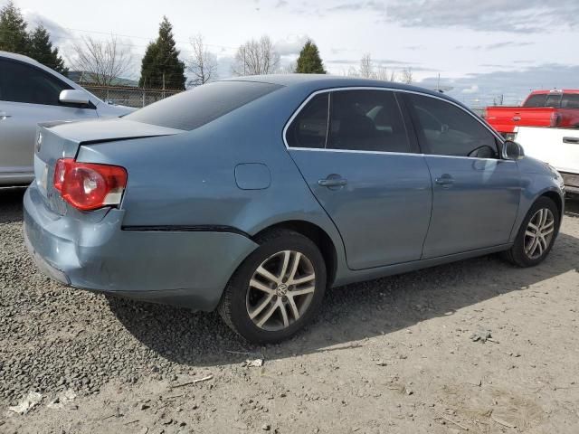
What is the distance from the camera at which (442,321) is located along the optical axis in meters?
3.58

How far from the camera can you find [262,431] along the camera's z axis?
91.4 inches

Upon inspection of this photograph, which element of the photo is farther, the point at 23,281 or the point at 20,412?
the point at 23,281

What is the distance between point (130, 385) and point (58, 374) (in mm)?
395

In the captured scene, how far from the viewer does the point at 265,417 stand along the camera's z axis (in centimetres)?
243

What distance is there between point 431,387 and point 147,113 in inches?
100

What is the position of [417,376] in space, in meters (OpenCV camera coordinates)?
(0.74, 0.93, 2.86)

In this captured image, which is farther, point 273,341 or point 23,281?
point 23,281

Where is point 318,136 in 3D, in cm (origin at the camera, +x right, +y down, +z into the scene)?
(19, -52, 317)

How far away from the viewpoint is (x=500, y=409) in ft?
8.52

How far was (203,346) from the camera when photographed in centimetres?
301

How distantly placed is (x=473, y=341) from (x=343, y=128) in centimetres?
168

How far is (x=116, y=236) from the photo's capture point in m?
2.43

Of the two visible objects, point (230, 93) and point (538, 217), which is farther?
point (538, 217)

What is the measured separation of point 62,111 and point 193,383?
4345 millimetres

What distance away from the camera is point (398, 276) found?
4387 millimetres

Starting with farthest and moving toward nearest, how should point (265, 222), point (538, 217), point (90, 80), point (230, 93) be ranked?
point (90, 80) → point (538, 217) → point (230, 93) → point (265, 222)

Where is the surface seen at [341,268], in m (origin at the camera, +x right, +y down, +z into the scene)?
(0.35, 0.34, 3.30)

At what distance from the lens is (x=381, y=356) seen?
9.97 ft

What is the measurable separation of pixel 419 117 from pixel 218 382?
244 cm

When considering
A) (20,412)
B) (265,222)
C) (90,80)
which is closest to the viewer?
(20,412)

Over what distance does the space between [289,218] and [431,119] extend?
169cm

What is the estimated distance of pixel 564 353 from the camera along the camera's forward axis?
3.22 meters
